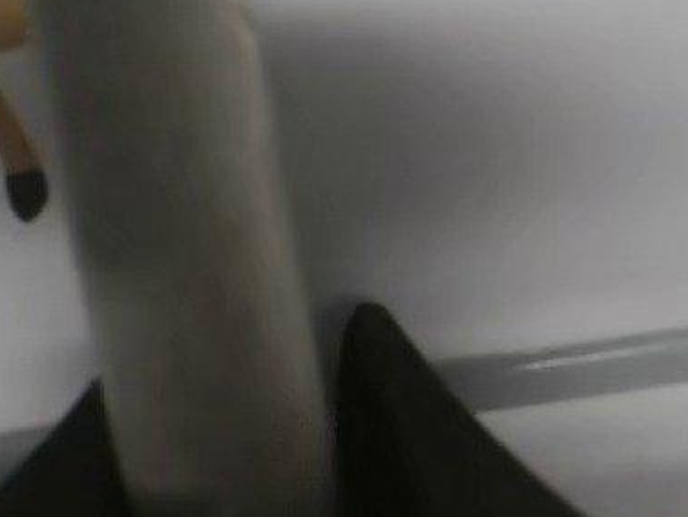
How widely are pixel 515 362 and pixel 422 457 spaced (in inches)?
1.69

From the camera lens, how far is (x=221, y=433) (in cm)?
9.5

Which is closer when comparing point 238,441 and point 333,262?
point 238,441

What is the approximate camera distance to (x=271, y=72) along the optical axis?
11.2 centimetres

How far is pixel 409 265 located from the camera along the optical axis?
4.78 inches

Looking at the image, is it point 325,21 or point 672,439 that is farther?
point 672,439

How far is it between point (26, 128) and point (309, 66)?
0.038 m

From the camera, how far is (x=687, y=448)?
0.451 ft

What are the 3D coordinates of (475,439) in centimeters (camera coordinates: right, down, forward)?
(1.3, 1.8, 9.1)

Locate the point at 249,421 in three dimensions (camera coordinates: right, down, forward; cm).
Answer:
(-1.0, 1.7, 9.5)

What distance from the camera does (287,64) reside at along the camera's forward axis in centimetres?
11.2

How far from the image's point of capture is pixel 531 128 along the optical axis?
0.376 feet

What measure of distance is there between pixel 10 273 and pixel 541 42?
77mm

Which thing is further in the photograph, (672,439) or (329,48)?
(672,439)

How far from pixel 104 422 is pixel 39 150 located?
38mm

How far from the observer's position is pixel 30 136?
0.376 feet

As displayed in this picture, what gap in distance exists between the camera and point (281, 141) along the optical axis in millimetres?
115
